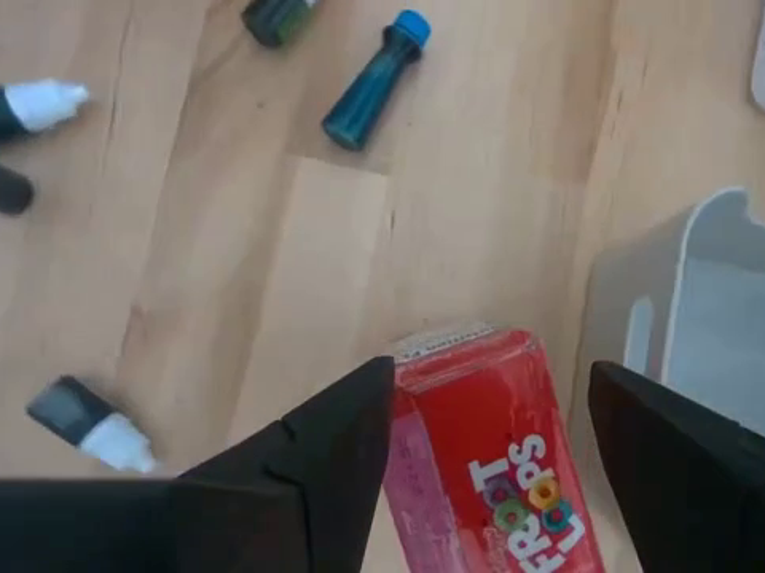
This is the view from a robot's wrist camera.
The red packet: offset from the fingertips, in the hand frame? Give it in cm. Return JSON. Positive means left and down and forward. Answer: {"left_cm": 0.5, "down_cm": 2.2, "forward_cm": -0.6}
Measured only along the gripper's pointing direction, how far away from the fingertips is the white bin at pixel 721,296? Give it in cm. Return JSON. Answer: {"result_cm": 14.3}
Which side would I find the white bin at pixel 721,296 on relative to my fingers, left or right? Return JSON. Answer: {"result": "right"}
